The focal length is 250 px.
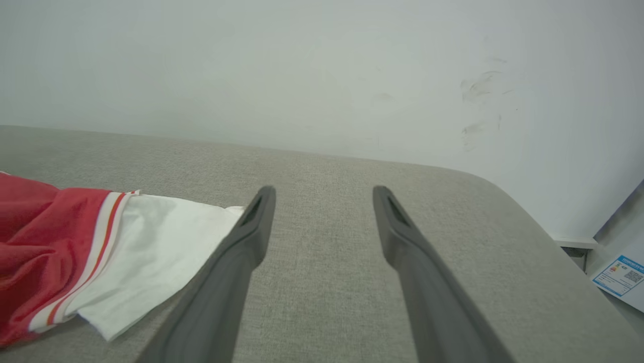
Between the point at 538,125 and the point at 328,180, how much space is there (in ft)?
1.77

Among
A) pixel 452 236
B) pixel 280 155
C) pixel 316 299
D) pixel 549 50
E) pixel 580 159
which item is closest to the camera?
pixel 316 299

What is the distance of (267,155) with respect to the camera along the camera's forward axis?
1.277 feet

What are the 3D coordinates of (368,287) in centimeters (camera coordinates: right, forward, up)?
(4.0, 21.1, -9.3)

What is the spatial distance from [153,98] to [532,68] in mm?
820

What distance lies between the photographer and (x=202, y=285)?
0.07 meters

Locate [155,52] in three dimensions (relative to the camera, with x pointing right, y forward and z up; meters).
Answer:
(-0.348, 0.502, 0.266)

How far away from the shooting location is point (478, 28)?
1.473 feet

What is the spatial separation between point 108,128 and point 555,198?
1.19 m

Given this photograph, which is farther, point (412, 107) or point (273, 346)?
point (412, 107)

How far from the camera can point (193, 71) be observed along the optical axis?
0.52 meters

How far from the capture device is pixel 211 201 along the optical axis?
0.27m

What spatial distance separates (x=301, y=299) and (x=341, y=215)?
109 millimetres

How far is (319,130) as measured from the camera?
576 mm

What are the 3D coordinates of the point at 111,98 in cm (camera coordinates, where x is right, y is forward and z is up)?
(-49.3, 55.9, 19.1)

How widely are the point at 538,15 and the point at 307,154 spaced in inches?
19.65

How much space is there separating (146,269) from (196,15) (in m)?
0.48

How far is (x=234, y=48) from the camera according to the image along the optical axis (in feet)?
1.61

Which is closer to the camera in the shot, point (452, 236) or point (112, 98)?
point (452, 236)

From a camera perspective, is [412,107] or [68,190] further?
[412,107]

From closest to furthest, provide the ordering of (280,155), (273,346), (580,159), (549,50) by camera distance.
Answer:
(273,346), (280,155), (549,50), (580,159)

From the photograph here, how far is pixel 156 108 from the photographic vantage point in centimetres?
56.6

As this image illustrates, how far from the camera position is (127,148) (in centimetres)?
36.9
